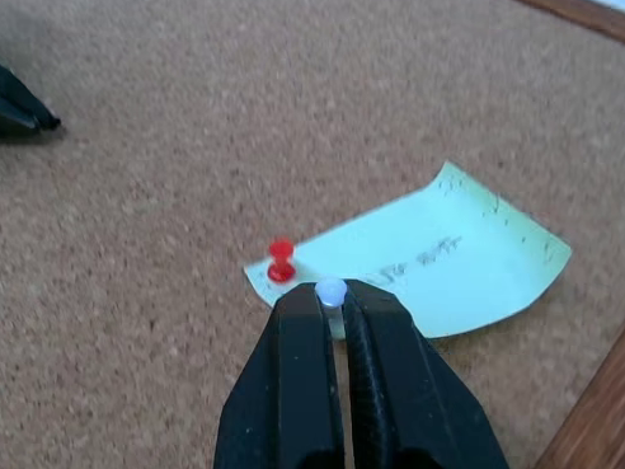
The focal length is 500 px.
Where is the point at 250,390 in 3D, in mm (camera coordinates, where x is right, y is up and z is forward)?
(-9, -22, 70)

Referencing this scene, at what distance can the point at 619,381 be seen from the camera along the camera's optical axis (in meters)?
0.12

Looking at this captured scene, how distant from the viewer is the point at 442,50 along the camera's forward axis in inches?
8.07

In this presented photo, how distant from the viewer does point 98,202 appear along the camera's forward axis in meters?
0.16

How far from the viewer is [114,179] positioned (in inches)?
6.37

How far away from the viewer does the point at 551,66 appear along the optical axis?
0.20 m

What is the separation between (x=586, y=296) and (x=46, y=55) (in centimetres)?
21.7

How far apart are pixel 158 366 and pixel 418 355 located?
7.8cm

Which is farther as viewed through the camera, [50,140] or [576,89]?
[576,89]

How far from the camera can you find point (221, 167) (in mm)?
166

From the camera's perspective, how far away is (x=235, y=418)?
65 millimetres

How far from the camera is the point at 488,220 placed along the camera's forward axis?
0.500ft

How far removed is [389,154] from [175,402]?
10.4cm

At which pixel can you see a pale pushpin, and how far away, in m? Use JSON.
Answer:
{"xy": [332, 292], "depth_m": 0.101}

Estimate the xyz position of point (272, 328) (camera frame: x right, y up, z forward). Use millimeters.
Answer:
(-7, -16, 82)

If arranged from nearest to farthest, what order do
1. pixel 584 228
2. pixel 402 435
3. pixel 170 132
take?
pixel 402 435 → pixel 584 228 → pixel 170 132

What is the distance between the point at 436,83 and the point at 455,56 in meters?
0.02

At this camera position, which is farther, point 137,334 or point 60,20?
point 60,20
